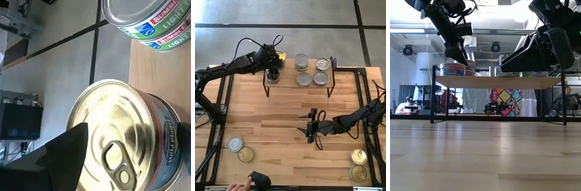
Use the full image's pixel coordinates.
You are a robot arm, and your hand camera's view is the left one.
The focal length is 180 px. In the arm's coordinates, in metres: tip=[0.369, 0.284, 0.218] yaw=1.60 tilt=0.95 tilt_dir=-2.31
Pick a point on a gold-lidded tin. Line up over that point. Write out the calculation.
Gold-lidded tin: at (123, 148)
Spot straight below the gripper: (134, 131)
Gap right in the image ≈ -0.003 m
Gap up in the image ≈ -0.010 m
Image right, in the arm's axes = (cos(yaw), sin(yaw)) = (cos(1.60), sin(1.60)) = (-0.029, 1.000)
Image up, in the arm's axes = (-sin(yaw), cos(yaw)) = (-1.000, -0.029)
Move = gap right × image right + gap up × image up = -0.003 × (-0.029, 1.000) + (-0.010) × (-1.000, -0.029) = (0.010, -0.003) m
New position = tip + move = (0.369, 0.284) + (0.010, -0.003) = (0.379, 0.281) m
Length of the move = √(0.010² + (-0.003)²) = 0.010 m
Lined up before moving (within 0.02 m)? 0.010 < 0.02, so yes
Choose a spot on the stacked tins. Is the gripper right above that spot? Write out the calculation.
Stacked tins: at (161, 20)
Spot straight below the gripper: (134, 131)
Gap right in the image ≈ 0.010 m
Gap up in the image ≈ 0.091 m
Image right, in the arm's axes = (cos(yaw), sin(yaw)) = (cos(1.60), sin(1.60)) = (-0.029, 1.000)
Image up, in the arm's axes = (-sin(yaw), cos(yaw)) = (-1.000, -0.029)
Move = gap right × image right + gap up × image up = 0.010 × (-0.029, 1.000) + 0.091 × (-1.000, -0.029) = (-0.091, 0.007) m
New position = tip + move = (0.369, 0.284) + (-0.091, 0.007) = (0.278, 0.291) m
Length of the move = √((-0.091)² + 0.007²) = 0.091 m
Lined up (within 0.02 m)? 0.091 ≥ 0.02, so no
